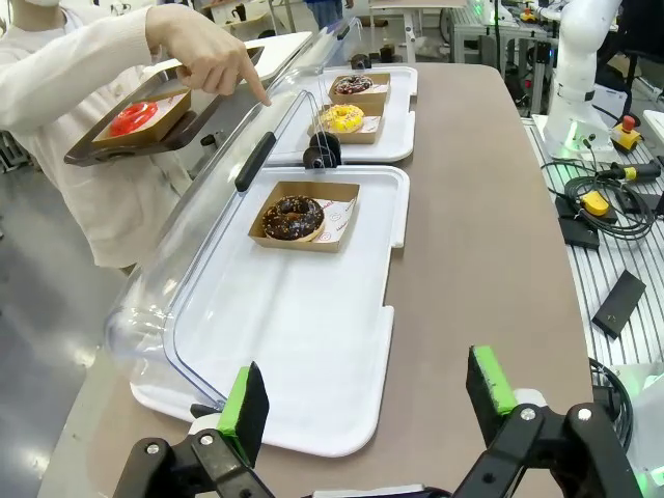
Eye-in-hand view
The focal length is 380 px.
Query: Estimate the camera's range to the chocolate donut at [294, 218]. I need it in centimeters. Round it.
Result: 55 centimeters
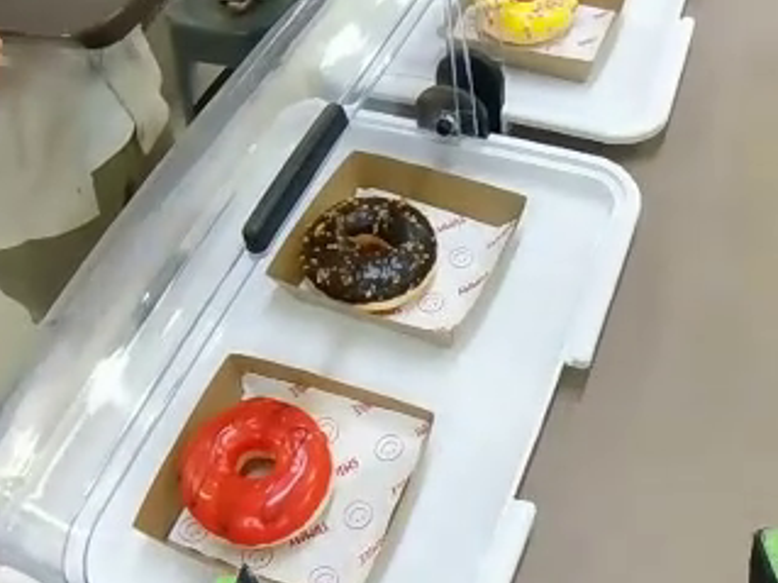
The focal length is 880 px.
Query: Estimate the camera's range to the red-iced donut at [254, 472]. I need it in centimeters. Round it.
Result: 52 centimeters
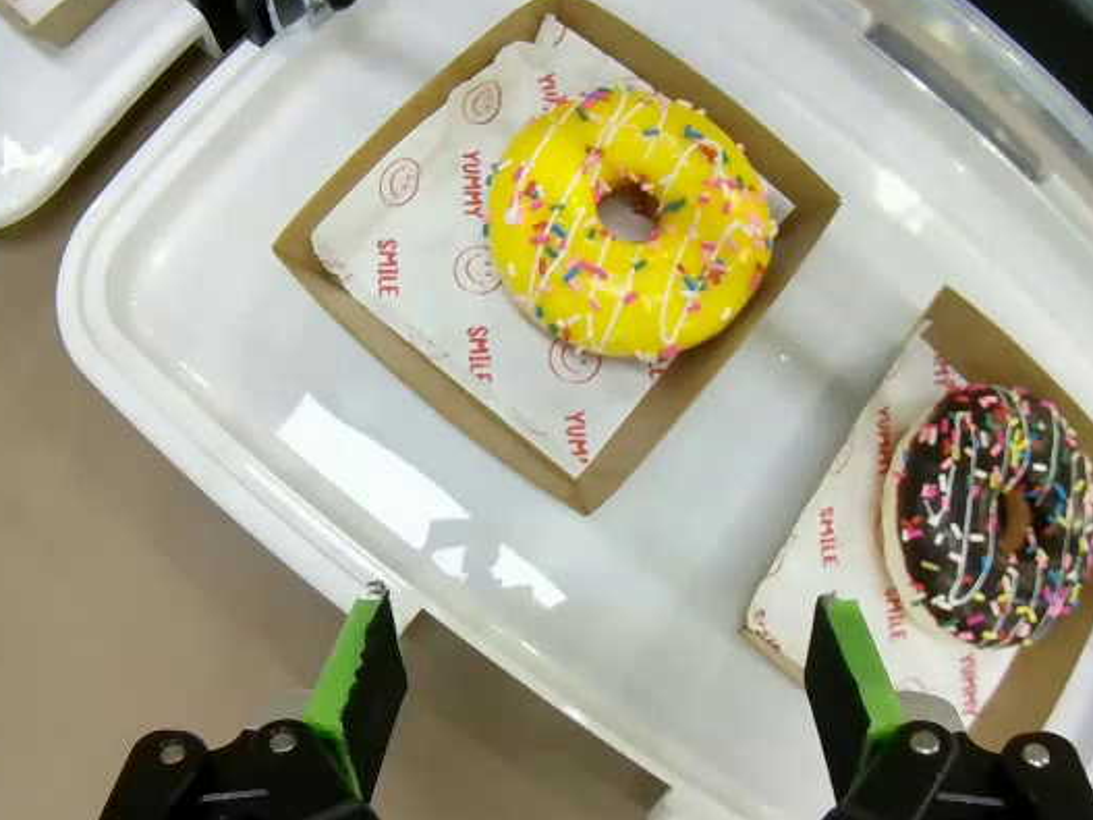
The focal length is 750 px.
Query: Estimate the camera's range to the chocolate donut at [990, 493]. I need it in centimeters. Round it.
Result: 22 centimeters
